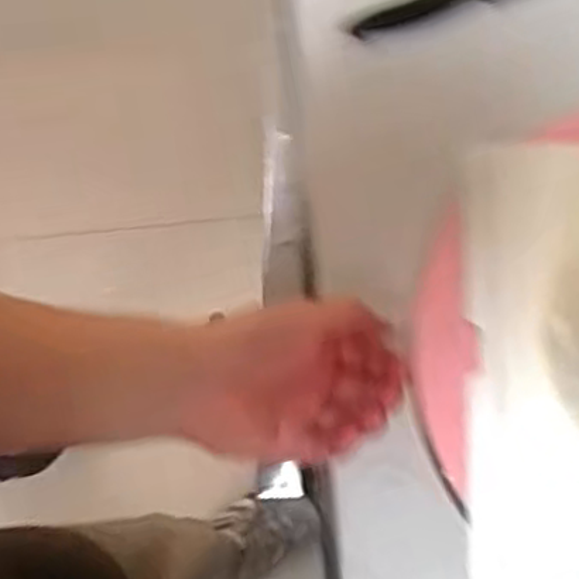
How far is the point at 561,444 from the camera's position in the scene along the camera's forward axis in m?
0.443

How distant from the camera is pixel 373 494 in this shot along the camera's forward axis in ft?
1.925

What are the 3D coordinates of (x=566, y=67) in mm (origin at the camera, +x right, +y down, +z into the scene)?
(211, -170, 652)

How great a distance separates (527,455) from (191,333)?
185 mm

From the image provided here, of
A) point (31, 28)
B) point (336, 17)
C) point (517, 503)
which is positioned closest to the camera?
point (517, 503)

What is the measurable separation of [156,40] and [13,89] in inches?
11.12

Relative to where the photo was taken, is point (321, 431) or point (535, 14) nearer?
point (321, 431)

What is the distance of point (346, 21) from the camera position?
669mm

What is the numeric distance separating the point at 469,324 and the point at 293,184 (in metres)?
0.292

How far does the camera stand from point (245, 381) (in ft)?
1.565

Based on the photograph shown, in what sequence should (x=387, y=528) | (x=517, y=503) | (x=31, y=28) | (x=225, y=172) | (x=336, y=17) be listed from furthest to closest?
(x=31, y=28) → (x=225, y=172) → (x=336, y=17) → (x=387, y=528) → (x=517, y=503)

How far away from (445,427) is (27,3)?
150.7cm

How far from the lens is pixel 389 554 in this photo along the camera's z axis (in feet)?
1.876

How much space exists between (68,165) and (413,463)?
1.157 meters

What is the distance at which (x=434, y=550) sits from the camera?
568 mm

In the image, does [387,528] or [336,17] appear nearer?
[387,528]

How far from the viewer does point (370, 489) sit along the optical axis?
58.9 centimetres

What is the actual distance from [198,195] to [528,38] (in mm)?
933

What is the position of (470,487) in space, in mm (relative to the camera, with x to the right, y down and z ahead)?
(91, 99, 441)

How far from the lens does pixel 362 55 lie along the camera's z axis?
677 mm

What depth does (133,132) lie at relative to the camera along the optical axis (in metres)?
1.584

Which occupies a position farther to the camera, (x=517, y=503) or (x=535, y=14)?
(x=535, y=14)

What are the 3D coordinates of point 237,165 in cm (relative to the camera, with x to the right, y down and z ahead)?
(-8.5, -20.8, 150.0)
